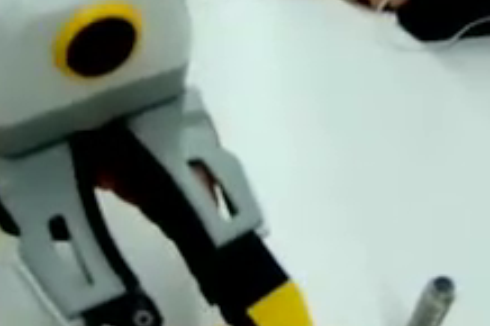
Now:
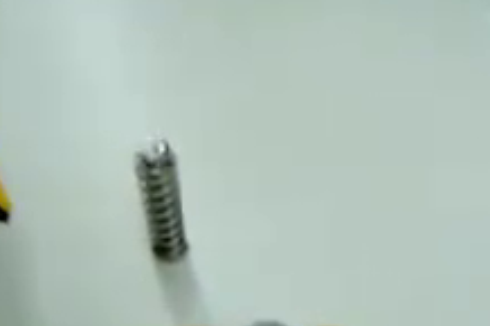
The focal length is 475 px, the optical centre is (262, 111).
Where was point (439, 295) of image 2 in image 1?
out of view
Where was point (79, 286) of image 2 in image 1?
out of view
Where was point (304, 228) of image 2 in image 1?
out of view
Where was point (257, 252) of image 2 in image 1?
out of view
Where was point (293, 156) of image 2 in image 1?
out of view
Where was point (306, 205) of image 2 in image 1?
out of view
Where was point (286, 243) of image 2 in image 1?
out of view
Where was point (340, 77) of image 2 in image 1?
out of view
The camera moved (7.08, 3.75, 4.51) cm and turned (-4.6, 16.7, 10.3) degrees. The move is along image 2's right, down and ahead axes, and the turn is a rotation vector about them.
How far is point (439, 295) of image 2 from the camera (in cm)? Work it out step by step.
Match in image 1: out of view, so can't triangulate
Estimated depth ~ 17.9 cm
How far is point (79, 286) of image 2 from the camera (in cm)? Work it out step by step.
Match in image 1: out of view, so can't triangulate
Estimated depth ~ 17.7 cm
